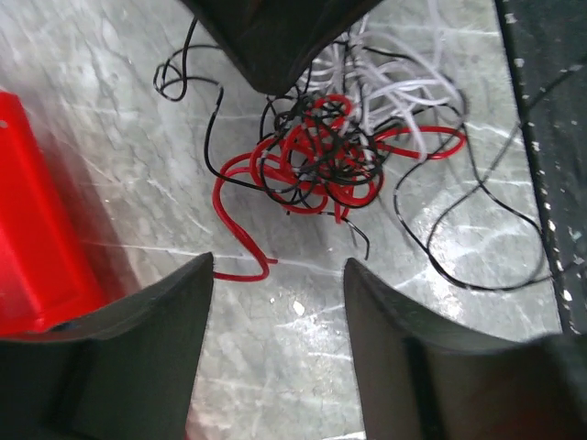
Quick one: point (29,264) or point (164,163), which is farther out from the camera?
I think point (164,163).
does point (396,356) exceed 1.3 inches in distance from the camera
Answer yes or no.
Yes.
the depth at point (143,381)? Round it.
It's about 3 inches away.
I need to know if point (130,208) is closer than 4.4 inches to the camera. Answer yes or no.
No.
Tell me the distance between the camera and point (280,114). Round it.
Roughly 7 inches.
Distance of point (29,264) relative to point (130,208)? Round it.
About 2 inches, straight-line.
